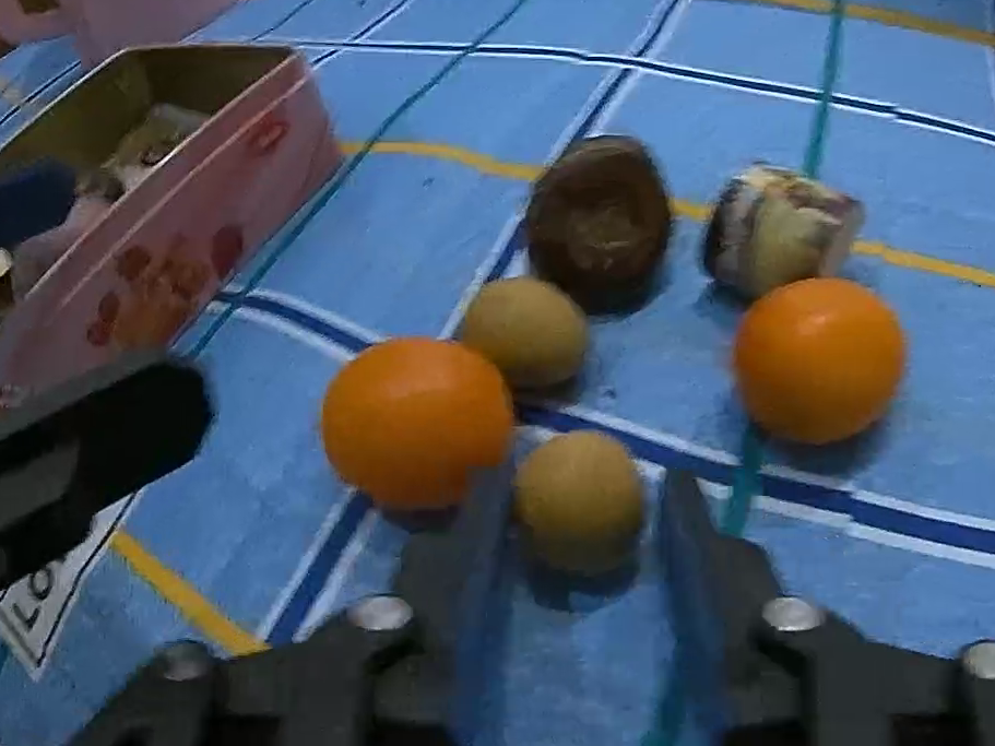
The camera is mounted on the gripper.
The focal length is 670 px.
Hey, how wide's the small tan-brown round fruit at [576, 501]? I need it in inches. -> 0.9
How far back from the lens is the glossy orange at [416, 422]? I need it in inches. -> 4.9
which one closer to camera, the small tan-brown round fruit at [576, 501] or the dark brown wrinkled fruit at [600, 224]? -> small tan-brown round fruit
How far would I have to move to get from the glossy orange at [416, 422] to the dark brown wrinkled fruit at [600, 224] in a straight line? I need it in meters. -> 0.068
